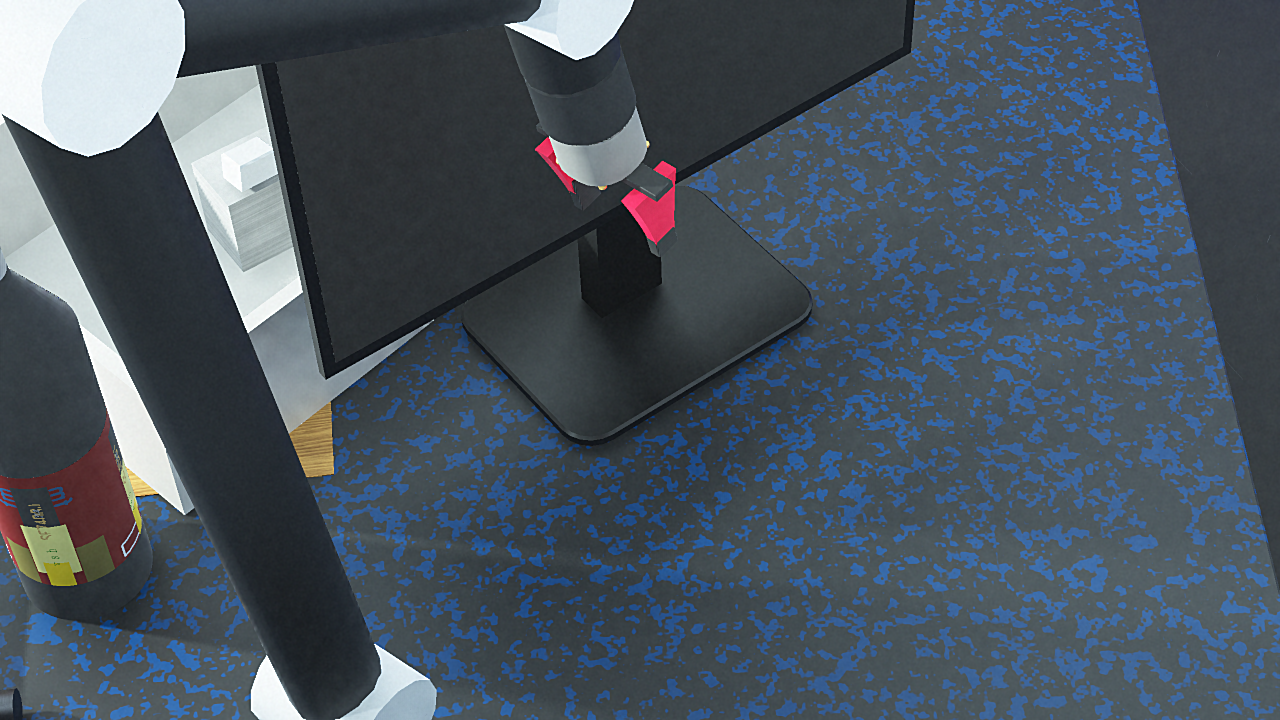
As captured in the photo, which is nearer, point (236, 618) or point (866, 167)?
point (236, 618)

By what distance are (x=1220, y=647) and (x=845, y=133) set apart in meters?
0.529

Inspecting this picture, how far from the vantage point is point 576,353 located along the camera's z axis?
5.453 feet

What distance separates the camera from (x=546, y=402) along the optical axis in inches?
64.30

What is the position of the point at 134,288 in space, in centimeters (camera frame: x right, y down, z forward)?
(-21.3, -3.0, 97.6)

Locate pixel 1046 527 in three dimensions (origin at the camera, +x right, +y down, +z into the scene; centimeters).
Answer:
(27.5, 11.3, 156.3)

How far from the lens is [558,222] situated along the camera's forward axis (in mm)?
1563

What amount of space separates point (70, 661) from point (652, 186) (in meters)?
0.529

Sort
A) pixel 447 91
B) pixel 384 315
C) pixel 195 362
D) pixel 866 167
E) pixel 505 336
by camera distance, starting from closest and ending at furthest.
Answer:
pixel 195 362 < pixel 447 91 < pixel 384 315 < pixel 505 336 < pixel 866 167

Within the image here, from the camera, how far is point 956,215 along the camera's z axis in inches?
69.05

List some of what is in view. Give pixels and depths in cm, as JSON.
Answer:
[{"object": "monitor", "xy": [477, 204], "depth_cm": 149.7}]

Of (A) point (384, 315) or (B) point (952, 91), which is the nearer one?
(A) point (384, 315)

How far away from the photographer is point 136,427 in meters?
1.549

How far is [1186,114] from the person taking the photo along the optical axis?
2.695 m

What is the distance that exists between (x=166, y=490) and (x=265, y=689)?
0.293 metres

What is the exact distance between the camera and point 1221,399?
5.349 feet

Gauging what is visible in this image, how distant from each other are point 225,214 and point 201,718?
39.8 cm

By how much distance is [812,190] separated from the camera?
1775 millimetres
